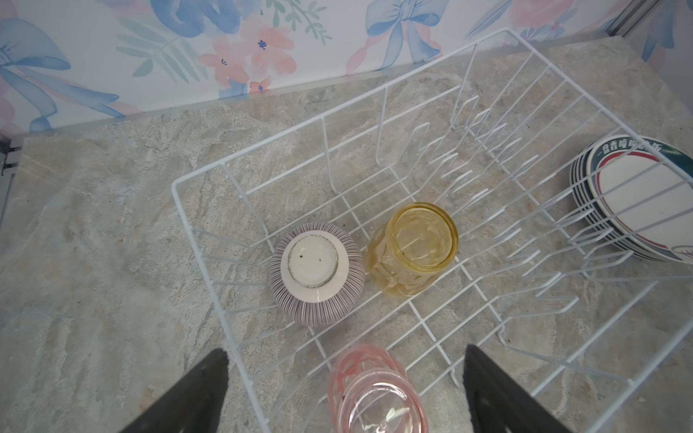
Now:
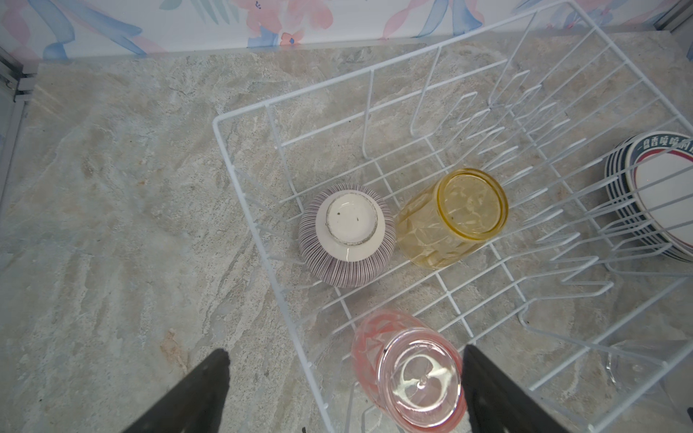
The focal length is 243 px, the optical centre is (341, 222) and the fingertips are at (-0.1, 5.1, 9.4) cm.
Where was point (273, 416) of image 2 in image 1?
out of view
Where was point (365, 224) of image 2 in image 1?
[327, 264]
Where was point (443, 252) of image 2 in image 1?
[405, 284]
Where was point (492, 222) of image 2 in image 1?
[444, 252]
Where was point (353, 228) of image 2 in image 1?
[315, 270]
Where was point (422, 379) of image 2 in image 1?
[381, 423]
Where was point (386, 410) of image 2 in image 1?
out of view
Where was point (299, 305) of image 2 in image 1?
[276, 347]
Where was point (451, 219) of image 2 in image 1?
[403, 255]
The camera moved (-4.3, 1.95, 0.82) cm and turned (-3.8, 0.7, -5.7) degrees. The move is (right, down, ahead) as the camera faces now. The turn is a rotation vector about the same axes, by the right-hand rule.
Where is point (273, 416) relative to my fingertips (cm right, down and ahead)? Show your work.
Match in image 1: out of view, so can't triangulate
Depth ~ 24.9 cm
Right of the camera ~ -6.9 cm
Down from the camera ~ 18.7 cm
From the fingertips = (right, down, depth) - fingertips = (-6.9, 18.7, 24.9) - (-0.1, 5.1, 9.4) = (-6.8, 13.6, 15.5) cm
If I closed now, would that point be between the fingertips? no
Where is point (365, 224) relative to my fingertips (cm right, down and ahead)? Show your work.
Match in image 1: (327, 264)
Lens distortion: small
With the camera's turn undone = (327, 264) rotated by (3.8, -0.7, 5.7) degrees = (321, 246)
Disparity in x = 321 - 365 = -44 px
Pixels from centre = 321 - 341 = -20 px
Depth = (focal length * move right - pixels from centre * move ahead) / disparity = (243 * (-4.3) - (-20) * 0.82) / (-44) = (-1044.9 - (-16.4)) / (-44) = -1028.5 / (-44) = 23.4 cm
Right of the camera = (x - centre x) * depth / focal length = (365 - 341) * 23.4 / 243 = 2.3 cm
Down from the camera = (y - centre y) * depth / focal length = (224 - 222) * 23.4 / 243 = 0.2 cm
From the fingertips = (right, down, depth) - fingertips = (2.3, 0.2, 23.4) - (-0.1, 5.1, 9.4) = (2.4, -4.9, 14.0) cm
If I closed now, would that point be between the fingertips? no
